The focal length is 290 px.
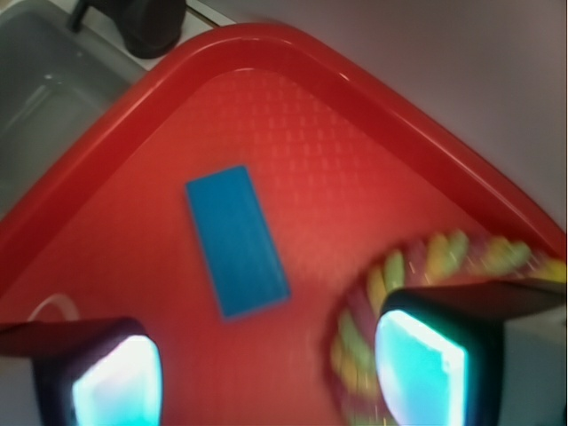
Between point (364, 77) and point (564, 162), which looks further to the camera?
point (364, 77)

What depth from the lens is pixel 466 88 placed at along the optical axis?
0.115m

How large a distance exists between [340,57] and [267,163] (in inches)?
2.58

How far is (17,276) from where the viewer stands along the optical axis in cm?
13.0

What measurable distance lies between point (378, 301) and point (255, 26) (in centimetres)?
14.8

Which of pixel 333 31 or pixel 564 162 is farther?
pixel 333 31

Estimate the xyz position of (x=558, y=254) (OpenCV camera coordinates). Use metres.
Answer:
(0.134, 0.017, 0.122)

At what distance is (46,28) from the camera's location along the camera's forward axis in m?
0.166

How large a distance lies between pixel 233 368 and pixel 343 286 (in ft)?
0.195

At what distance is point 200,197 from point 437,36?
0.117 m

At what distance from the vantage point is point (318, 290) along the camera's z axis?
13.0 centimetres

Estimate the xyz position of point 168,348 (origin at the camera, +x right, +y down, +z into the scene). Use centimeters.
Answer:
(-4.4, 5.7, 12.5)

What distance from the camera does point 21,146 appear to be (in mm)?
151

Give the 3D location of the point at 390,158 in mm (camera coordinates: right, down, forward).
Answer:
(60, -29, 144)

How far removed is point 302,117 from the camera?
0.149 metres

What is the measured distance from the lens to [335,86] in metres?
0.145

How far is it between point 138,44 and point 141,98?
0.039 metres

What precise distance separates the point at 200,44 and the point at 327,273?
5.13 inches

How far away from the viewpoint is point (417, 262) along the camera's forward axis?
0.402ft

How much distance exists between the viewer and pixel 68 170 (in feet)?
0.421
